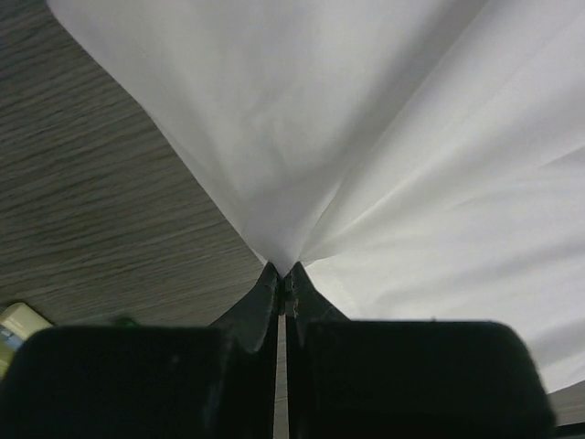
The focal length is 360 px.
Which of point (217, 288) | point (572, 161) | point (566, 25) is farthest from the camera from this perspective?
point (217, 288)

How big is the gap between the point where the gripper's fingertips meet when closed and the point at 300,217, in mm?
21

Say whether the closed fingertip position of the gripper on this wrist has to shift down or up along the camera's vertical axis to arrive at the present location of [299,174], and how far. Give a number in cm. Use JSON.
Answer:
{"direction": "up", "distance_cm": 3.7}

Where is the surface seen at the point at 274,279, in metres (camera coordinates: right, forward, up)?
(-0.006, 0.119, -0.019)

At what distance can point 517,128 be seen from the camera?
13.0cm

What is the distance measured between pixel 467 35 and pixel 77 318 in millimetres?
215

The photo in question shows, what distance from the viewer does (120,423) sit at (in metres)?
0.028

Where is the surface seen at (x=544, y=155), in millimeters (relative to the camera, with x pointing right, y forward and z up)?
(96, 136, 26)

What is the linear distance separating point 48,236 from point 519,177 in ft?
0.653

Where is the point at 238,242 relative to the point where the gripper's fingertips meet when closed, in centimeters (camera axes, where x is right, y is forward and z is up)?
(-2.1, 1.0, 0.9)

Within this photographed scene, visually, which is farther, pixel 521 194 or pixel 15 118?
pixel 521 194

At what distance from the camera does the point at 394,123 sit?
0.422 feet

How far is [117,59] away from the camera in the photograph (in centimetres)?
11.4

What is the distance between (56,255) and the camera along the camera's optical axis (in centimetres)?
16.1

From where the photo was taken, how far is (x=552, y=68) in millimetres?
118

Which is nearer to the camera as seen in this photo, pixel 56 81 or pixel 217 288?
pixel 56 81

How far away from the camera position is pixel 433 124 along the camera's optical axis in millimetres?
127

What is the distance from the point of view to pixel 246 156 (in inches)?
5.34

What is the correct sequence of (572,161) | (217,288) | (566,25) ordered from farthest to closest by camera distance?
(217,288)
(572,161)
(566,25)

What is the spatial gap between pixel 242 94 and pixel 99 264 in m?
0.106

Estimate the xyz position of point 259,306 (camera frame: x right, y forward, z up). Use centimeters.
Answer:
(-0.9, 9.4, -2.2)

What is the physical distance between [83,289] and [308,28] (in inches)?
6.14

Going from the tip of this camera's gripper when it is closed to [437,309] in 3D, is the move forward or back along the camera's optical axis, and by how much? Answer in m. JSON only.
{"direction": "forward", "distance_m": 0.036}

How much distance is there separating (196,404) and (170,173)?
121 mm

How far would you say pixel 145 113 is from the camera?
0.125m

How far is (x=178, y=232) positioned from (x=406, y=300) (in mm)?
115

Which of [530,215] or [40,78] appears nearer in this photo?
[40,78]
